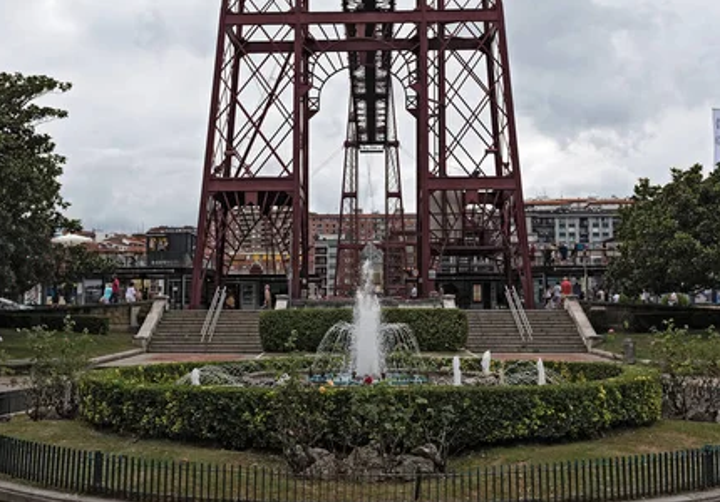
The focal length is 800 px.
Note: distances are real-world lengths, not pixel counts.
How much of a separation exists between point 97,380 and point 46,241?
20802 millimetres

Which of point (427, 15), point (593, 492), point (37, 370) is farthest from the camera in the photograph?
point (427, 15)

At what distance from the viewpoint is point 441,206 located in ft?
123

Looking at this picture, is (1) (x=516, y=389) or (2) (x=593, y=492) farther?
(1) (x=516, y=389)

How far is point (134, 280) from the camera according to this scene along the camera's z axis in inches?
2146

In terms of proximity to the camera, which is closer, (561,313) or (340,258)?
(561,313)

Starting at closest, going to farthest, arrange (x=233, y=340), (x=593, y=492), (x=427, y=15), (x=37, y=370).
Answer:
(x=593, y=492) → (x=37, y=370) → (x=233, y=340) → (x=427, y=15)

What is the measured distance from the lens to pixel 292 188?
34.3 m

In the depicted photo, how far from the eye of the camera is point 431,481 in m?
9.18

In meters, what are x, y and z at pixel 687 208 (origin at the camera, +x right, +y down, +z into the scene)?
(14.13, -1.84, 34.22)

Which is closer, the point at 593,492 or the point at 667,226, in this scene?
the point at 593,492

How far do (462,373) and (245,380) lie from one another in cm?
443

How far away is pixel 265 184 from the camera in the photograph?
34.5 meters

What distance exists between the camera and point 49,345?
13879 mm

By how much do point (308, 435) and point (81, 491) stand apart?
2.61 m

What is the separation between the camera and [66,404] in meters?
13.7

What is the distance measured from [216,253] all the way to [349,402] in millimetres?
28066

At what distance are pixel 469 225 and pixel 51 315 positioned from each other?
21006mm

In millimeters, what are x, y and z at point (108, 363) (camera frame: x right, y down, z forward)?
(-7626, 3410, 24540)

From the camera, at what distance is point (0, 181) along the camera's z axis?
28039 millimetres

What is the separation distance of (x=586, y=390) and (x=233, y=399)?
16.1 ft

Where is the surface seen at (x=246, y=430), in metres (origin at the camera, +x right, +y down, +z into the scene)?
(-1.50, 2.39, 10.78)

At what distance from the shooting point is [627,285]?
1402 inches
